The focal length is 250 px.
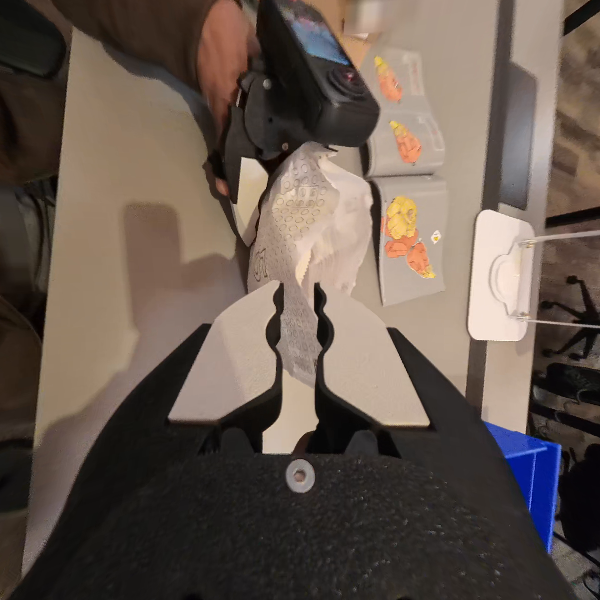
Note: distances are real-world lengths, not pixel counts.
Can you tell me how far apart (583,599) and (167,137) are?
4.58 m

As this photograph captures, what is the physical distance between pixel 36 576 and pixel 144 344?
0.802 ft

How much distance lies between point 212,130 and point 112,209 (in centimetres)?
13.4

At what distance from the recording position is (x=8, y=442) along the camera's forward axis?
856mm

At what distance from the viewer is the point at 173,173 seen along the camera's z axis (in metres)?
0.26

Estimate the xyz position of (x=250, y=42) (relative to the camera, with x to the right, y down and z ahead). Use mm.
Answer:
(-37, -194, 189)

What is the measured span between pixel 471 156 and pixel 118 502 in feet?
1.87

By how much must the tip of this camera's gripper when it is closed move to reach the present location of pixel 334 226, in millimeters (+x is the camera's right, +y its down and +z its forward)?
(25, -46, 40)

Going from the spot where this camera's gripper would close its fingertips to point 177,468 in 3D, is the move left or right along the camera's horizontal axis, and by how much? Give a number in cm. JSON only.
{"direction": "left", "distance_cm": 2.4}

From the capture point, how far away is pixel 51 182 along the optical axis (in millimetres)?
332

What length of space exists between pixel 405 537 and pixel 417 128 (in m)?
0.44

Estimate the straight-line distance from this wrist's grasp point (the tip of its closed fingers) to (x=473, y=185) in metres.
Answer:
0.45

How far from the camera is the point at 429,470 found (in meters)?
0.06

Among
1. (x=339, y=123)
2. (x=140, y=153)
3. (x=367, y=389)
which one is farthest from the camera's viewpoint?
(x=140, y=153)

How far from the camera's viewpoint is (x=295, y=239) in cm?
17.2

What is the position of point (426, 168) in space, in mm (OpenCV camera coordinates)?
(184, -192, 366)

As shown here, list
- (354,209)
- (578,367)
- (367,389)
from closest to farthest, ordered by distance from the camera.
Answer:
(367,389), (354,209), (578,367)

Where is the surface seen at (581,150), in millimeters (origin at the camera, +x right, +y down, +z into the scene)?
(2366, -1253, 2114)

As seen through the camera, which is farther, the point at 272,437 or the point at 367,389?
the point at 272,437

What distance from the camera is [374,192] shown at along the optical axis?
0.35 metres

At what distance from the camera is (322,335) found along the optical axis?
4.09 inches

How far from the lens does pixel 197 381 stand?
7.3 cm

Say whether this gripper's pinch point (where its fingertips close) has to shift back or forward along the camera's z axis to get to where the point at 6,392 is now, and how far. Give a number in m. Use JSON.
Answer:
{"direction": "forward", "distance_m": 0.183}

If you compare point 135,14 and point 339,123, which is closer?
point 339,123

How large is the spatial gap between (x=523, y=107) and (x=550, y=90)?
0.339 ft

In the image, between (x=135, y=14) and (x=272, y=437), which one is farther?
(x=272, y=437)

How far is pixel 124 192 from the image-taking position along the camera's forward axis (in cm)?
24.6
